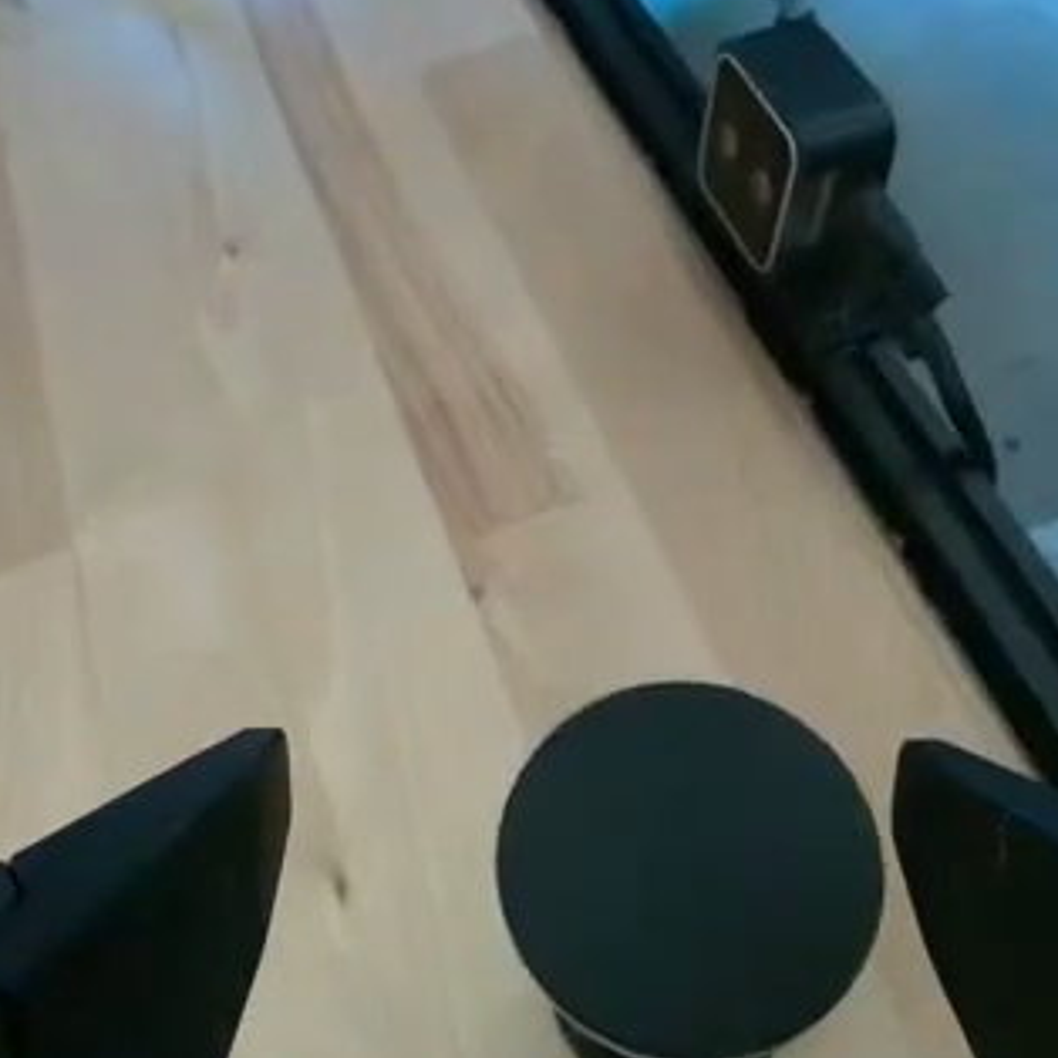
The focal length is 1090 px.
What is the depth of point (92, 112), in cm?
37.7
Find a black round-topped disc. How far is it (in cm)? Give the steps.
Pixel: (689, 844)
Edge pixels: (594, 706), (786, 1039)
Size in the image = √((786 − 594)² + (1039 − 706)²) = 384 px
Physical size ≈ 4.5 cm
Distance from the camera = focal length × physical size ÷ size in the image = 1090 × 4.5 ÷ 384 = 12.8 cm
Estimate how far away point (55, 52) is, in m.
0.398
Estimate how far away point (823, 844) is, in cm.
13.0
